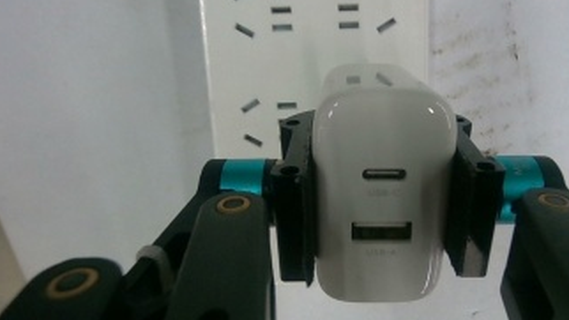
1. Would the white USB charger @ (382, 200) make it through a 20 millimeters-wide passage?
Nope
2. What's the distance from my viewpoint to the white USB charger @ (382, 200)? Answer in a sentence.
I'd say 90 millimeters.
